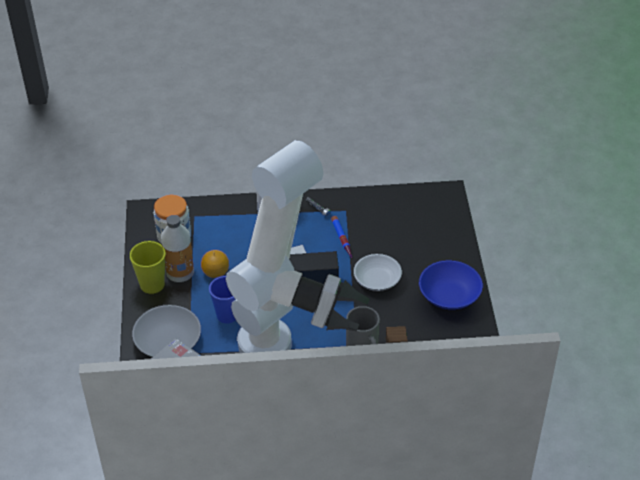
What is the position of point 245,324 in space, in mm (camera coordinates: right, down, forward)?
(-156, 177, 2577)

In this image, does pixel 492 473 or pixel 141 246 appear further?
pixel 141 246

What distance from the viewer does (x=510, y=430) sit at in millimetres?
2375

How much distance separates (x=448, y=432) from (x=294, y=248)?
2.143 ft

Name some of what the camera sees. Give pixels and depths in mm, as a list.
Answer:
- bowl [165, 328]: 2713 mm

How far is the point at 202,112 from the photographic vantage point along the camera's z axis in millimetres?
4176

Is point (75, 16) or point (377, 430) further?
point (75, 16)

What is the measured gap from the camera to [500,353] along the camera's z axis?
7.211 feet

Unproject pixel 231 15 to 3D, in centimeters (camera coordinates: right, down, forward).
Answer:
(-32.9, -83.4, 456.0)

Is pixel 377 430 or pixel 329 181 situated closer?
pixel 377 430

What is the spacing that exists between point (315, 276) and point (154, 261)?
37.4cm

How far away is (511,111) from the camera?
164.06 inches

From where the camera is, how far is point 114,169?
13.064ft

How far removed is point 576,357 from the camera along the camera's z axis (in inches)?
135.10

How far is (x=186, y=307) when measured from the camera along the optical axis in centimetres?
276.2

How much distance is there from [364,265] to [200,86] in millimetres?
1645

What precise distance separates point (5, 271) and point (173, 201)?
1037 mm

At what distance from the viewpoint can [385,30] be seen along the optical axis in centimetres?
448.9
